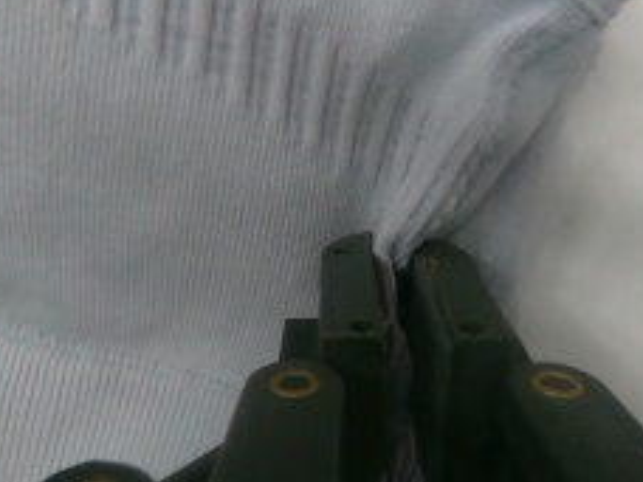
Question: Camera distance of the cloth @ column 83, row 131? Measure in millimetres. Digits only.
Answer: 124

Question: how much farther is the spot at column 43, row 379 compared to the spot at column 331, row 446
Measure in millimetres. Digits only.
Answer: 65

Question: What's the distance from my viewpoint to the spot at column 269, row 300? Measure in millimetres. Digits only.
Answer: 131

Question: From the camera's point of view, is the spot at column 83, row 63 more than 300 mm away? Write 1 for yes and 0 for no.
Answer: 0

Question: Tell me the distance between the spot at column 83, row 63 and the spot at column 117, row 204. Measure in millimetres. Digits only.
Answer: 28

Question: What distance separates the cloth @ column 83, row 131 from the spot at column 83, row 12? Measure in millimetres. Digits only.
Answer: 22

Question: what's the real distance the spot at column 43, row 379 to the spot at column 331, row 446
Measure in millimetres. Digits only.
Answer: 88

